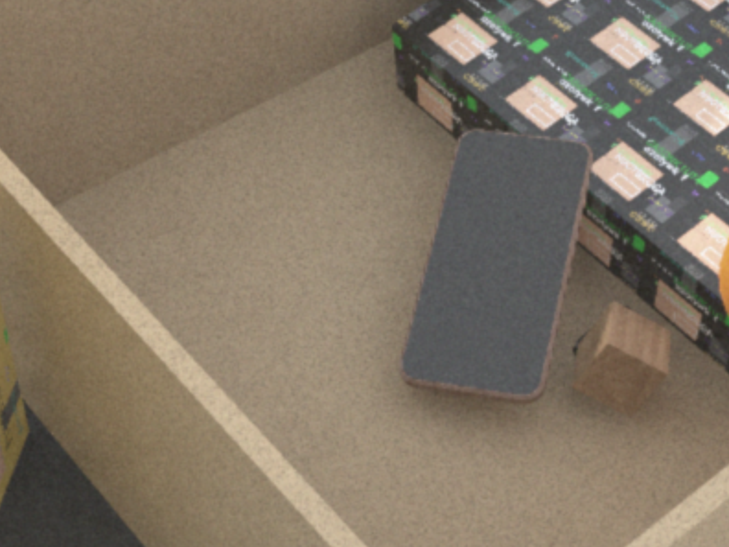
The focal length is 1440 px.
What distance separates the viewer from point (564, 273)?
70.8cm

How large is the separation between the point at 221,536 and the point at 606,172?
0.30 meters

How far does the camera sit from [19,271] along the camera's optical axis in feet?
1.97

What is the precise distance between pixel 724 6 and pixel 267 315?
1.015 ft

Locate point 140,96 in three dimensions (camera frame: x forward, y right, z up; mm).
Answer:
(769, -117, 93)

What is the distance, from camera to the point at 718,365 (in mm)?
733

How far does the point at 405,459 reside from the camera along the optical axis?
0.69 m

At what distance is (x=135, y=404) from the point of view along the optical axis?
0.56 meters

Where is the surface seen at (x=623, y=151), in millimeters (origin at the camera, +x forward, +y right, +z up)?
(749, 135, 63)

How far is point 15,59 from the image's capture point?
2.281 ft

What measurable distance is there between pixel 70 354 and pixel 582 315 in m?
0.28

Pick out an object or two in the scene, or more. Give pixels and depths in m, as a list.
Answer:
- phone [497, 267]: 0.716 m
- box [696, 100]: 0.765 m
- block [623, 360]: 0.681 m

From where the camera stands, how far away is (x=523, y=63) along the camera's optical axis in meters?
0.79

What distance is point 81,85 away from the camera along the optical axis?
28.95 inches
